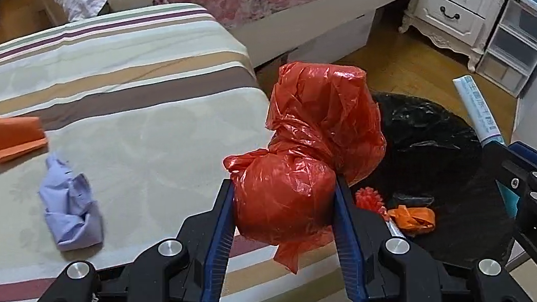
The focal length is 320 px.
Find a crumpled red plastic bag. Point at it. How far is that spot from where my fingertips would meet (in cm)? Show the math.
Where the fingertips would meet: pixel (281, 193), depth ≈ 13.1 cm
Crumpled red plastic bag: pixel (314, 145), depth ≈ 11.3 cm
Ahead = object depth - fingertip depth = 11.3 - 13.1 = -1.8 cm
Right of the fingertips ≈ 1.2 cm
Down from the fingertips ≈ -2.2 cm
Straight-line distance = √(ahead² + right² + down²) = √((-1.8)² + 1.2² + (-2.2)²) = 3.1 cm
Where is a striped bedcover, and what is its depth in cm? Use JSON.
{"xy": [114, 93], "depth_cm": 24.1}
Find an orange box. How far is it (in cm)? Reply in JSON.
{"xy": [14, 139], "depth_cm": 17.5}
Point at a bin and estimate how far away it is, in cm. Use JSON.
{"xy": [438, 135], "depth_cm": 39.1}
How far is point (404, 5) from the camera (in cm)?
180.2
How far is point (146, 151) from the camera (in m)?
0.20
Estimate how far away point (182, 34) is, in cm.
32.6
